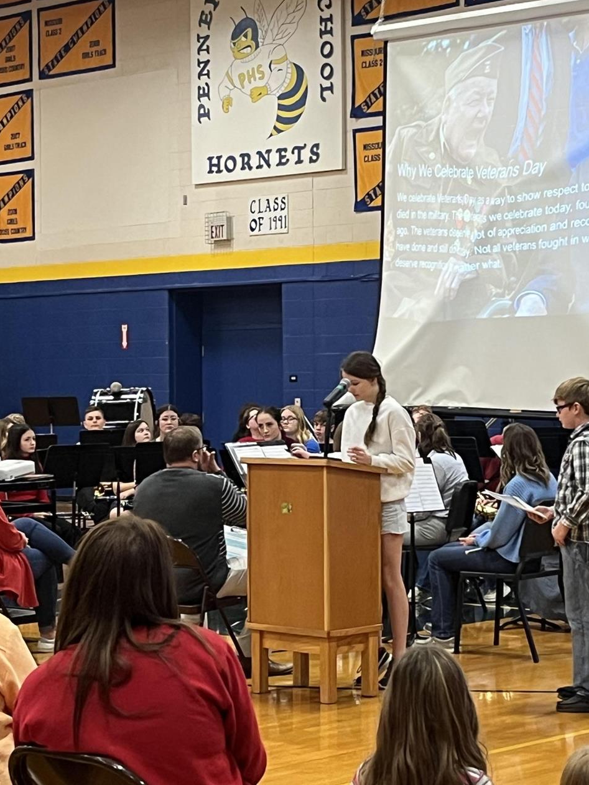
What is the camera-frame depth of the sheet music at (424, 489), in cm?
764.8
